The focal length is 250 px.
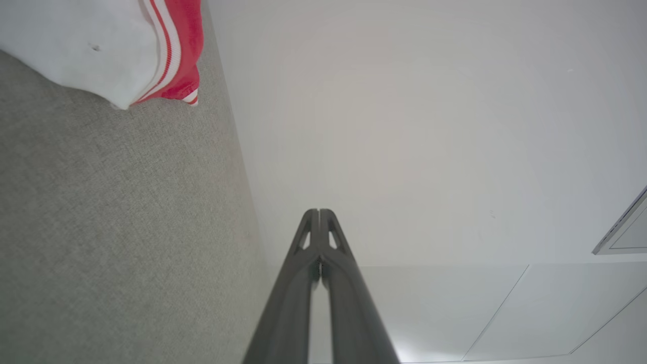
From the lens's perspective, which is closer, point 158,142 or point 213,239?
point 158,142

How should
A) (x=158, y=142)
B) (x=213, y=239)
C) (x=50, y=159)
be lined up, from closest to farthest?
(x=50, y=159) < (x=158, y=142) < (x=213, y=239)

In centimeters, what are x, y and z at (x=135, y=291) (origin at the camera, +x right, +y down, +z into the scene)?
(-13.1, 6.8, 16.7)

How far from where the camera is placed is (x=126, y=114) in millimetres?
162

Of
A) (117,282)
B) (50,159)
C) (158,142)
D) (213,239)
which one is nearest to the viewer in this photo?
(50,159)

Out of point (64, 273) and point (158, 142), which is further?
point (158, 142)

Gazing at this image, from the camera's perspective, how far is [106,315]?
144 millimetres

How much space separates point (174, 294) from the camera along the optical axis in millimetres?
207

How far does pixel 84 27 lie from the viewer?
0.383ft

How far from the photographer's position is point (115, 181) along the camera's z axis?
15.2cm

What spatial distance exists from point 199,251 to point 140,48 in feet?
0.61

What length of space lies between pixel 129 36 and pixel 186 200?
14.1 centimetres

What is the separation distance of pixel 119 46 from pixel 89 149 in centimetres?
5.9

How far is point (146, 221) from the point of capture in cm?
17.8

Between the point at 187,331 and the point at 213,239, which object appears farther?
the point at 213,239

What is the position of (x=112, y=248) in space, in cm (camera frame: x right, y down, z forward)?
(-13.2, 3.5, 14.9)

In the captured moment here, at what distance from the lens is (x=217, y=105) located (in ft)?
1.05

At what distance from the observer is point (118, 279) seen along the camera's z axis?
152 millimetres

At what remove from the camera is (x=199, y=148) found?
26.4cm

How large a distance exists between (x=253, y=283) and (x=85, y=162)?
0.36 meters

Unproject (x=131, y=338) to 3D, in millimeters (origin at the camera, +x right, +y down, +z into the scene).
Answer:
(-132, 100, 162)

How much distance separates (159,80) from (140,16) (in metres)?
0.03

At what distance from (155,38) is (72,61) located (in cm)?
4.4
